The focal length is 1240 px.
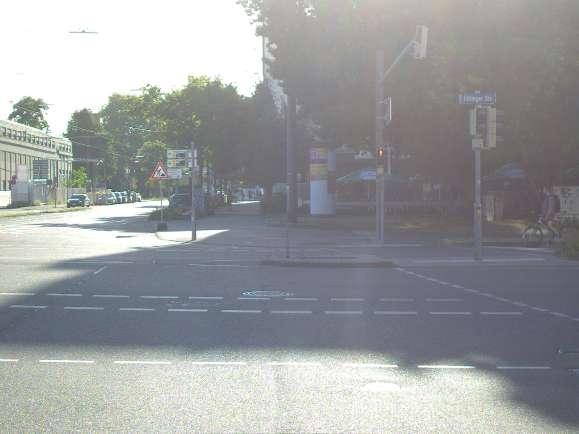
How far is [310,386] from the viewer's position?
10.3 metres

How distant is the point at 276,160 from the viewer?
72.2 metres

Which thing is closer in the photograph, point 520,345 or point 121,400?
point 121,400

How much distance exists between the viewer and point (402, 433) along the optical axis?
8.36 m

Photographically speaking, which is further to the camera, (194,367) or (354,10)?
(354,10)

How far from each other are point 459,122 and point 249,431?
3613 centimetres

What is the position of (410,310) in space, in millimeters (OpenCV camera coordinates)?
(1639, 1267, 16862)

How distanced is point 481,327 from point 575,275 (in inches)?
316

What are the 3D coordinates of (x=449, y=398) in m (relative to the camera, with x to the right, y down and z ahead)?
(1.27, 1.43, 9.91)

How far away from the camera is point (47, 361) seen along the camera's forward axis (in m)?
11.5

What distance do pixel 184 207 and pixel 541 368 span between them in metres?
56.2

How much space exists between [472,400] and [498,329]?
529cm

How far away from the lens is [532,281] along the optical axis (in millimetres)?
21257

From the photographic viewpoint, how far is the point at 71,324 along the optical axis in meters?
14.6

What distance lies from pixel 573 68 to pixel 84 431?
35.3 metres

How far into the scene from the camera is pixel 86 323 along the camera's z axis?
14.8 metres

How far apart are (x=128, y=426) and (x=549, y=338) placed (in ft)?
23.0

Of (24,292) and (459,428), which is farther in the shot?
(24,292)

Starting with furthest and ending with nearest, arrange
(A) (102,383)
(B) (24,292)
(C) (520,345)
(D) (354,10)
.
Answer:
(D) (354,10)
(B) (24,292)
(C) (520,345)
(A) (102,383)

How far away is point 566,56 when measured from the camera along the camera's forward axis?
1644 inches

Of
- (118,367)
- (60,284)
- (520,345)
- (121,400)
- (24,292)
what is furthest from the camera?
(60,284)

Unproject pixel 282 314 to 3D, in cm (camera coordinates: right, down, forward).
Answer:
(-9, 127, 1624)

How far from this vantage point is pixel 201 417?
8820 millimetres
